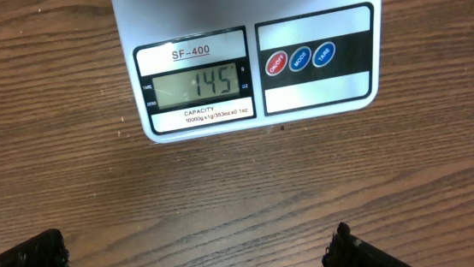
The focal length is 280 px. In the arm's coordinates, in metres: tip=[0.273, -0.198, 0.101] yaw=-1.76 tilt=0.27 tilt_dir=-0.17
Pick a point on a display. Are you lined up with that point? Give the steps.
Display: pixel (190, 86)
Where the gripper would land: (202, 166)
Error right in the image ≈ -0.008 m
Error up in the image ≈ 0.057 m
Image right, in the arm's axes = (cos(yaw), sin(yaw)) = (cos(-1.76), sin(-1.76)) = (-0.188, -0.982)
Image up, in the arm's axes = (-sin(yaw), cos(yaw)) = (0.982, -0.188)
Move = error right × image right + error up × image up = -0.008 × (-0.188, -0.982) + 0.057 × (0.982, -0.188) = (0.057, -0.003) m
Target = tip + move = (0.273, -0.198) + (0.057, -0.003) = (0.330, -0.201) m
Distance to move = √(0.057² + (-0.003)²) = 0.057 m
Lined up (within 0.02 m)? 0.057 ≥ 0.02, so no
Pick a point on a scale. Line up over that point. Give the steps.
Scale: pixel (247, 61)
Where the gripper would land: (202, 166)
Error right in the image ≈ 0.027 m
Error up in the image ≈ 0.071 m
Image right, in the arm's axes = (cos(yaw), sin(yaw)) = (cos(-1.76), sin(-1.76)) = (-0.188, -0.982)
Image up, in the arm's axes = (-sin(yaw), cos(yaw)) = (0.982, -0.188)
Move = error right × image right + error up × image up = 0.027 × (-0.188, -0.982) + 0.071 × (0.982, -0.188) = (0.065, -0.040) m
Target = tip + move = (0.273, -0.198) + (0.065, -0.040) = (0.338, -0.238) m
Distance to move = √(0.065² + (-0.040)²) = 0.076 m
Lined up already (within 0.02 m)? 0.076 ≥ 0.02, so no
